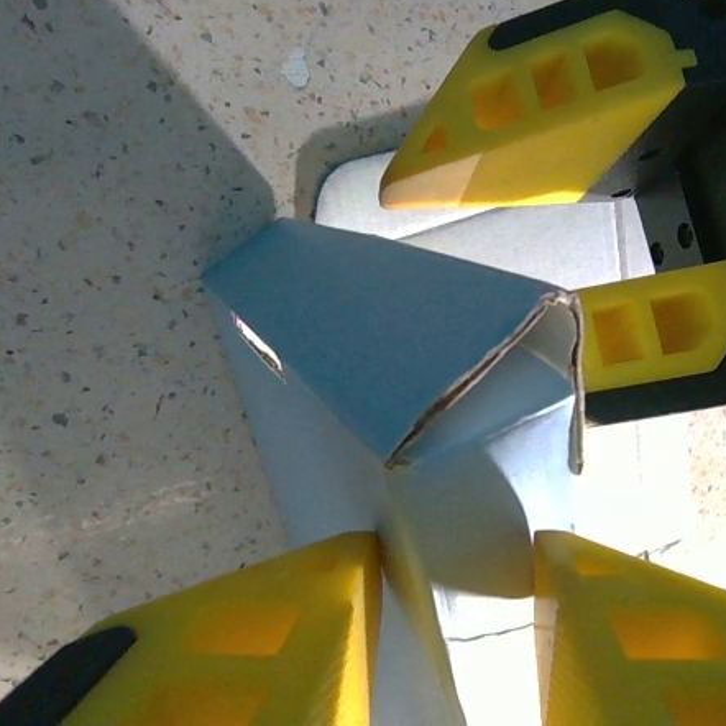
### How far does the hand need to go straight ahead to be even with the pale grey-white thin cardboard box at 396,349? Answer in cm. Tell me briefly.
Approximately 1.4 cm.

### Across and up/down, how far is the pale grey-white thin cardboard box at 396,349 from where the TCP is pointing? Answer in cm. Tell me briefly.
0.9 cm to the left and 2.8 cm up, roughly.

